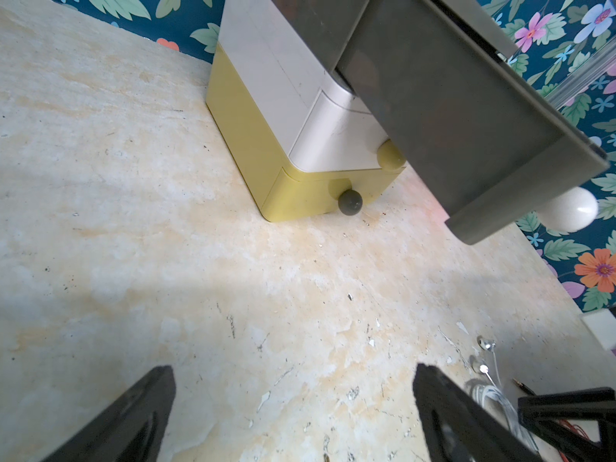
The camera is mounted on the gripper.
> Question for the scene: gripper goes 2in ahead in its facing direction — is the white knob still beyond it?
Yep.
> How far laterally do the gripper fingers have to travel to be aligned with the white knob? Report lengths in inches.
6.8in right.
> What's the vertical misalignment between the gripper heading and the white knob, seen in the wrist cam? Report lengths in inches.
0.9in up.
